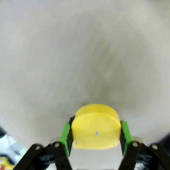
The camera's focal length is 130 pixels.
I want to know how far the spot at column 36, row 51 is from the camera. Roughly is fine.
roughly 156 mm
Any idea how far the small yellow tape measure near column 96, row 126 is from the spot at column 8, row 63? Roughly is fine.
roughly 152 mm
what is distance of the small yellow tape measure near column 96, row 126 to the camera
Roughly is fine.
roughly 124 mm
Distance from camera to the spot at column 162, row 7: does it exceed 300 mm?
no
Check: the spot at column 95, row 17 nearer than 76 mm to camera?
no
